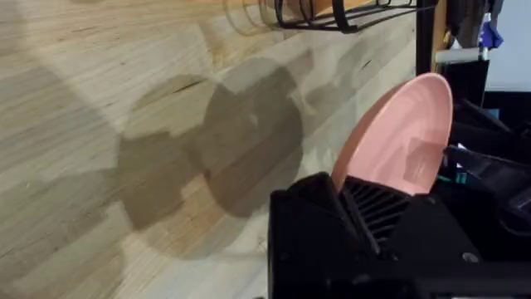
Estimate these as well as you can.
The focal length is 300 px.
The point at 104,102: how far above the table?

0 millimetres

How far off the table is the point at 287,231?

165 millimetres

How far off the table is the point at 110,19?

0 millimetres

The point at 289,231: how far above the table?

166 millimetres

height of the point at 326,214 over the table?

172 millimetres

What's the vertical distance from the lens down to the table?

220 millimetres

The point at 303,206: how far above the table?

162 millimetres

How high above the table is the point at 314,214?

168 millimetres

